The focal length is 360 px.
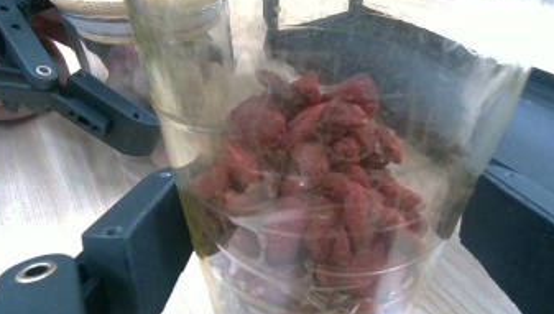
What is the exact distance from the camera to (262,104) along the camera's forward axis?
63 millimetres

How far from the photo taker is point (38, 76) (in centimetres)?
18.0

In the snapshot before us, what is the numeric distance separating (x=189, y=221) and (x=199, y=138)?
0.086 feet

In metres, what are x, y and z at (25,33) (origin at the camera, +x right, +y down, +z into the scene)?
(-0.128, -0.063, 0.191)

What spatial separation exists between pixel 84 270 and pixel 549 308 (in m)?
0.09

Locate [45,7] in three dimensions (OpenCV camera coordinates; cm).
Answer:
(-13.8, -9.0, 22.3)

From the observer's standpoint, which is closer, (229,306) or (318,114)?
(318,114)

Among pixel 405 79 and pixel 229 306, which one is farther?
pixel 229 306

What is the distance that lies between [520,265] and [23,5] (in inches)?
10.10

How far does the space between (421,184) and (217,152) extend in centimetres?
4.0

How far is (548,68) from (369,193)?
0.28 m

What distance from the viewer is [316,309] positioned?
7.9cm

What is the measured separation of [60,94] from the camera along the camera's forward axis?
18.9cm

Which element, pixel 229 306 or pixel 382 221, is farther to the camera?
pixel 229 306

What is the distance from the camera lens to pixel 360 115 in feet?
0.20

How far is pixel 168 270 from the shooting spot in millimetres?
84

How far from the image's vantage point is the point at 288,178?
6.7 cm

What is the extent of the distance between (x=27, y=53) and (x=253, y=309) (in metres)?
0.18

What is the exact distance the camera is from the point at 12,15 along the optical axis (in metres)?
0.19

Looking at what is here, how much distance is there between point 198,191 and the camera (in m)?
0.08

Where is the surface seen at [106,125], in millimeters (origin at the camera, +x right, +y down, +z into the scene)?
(-89, -16, 192)
